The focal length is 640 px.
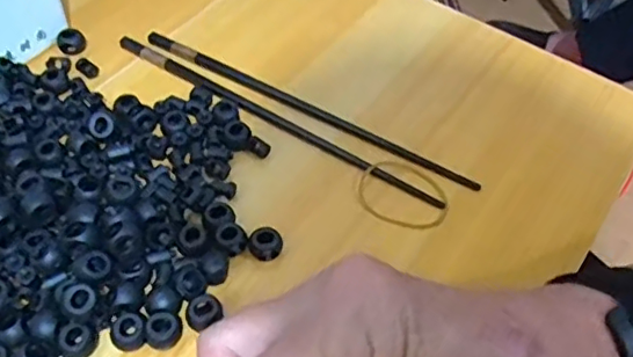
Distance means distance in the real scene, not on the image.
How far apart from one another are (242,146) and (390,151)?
87 mm

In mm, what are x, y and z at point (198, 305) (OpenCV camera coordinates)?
(-57, 61, 309)

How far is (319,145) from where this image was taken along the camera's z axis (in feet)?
1.263

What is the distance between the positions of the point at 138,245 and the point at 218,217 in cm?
4.3

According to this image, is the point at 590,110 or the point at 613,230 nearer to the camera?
the point at 590,110

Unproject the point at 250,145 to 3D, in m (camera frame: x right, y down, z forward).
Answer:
(-0.038, -0.019, 0.378)

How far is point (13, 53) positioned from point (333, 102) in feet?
0.671

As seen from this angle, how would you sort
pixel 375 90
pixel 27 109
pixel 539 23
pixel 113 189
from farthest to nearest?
pixel 539 23, pixel 375 90, pixel 27 109, pixel 113 189

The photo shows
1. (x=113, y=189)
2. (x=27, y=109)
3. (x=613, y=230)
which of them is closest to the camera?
(x=113, y=189)

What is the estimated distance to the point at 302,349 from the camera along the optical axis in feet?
0.640

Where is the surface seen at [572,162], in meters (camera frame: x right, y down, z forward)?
(0.158, -0.010, 0.397)

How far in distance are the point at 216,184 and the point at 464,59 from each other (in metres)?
0.195

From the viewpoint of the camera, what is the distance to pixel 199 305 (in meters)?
0.309

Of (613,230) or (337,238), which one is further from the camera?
(613,230)

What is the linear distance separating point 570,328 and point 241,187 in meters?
0.206

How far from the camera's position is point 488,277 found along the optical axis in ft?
1.134

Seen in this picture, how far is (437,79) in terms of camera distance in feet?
1.397

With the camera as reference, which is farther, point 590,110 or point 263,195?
point 590,110

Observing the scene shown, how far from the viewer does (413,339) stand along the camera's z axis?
195 millimetres

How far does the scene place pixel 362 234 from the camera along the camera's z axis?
13.90 inches

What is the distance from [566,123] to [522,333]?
24.9 centimetres

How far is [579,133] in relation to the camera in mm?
414

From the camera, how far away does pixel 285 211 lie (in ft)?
1.185
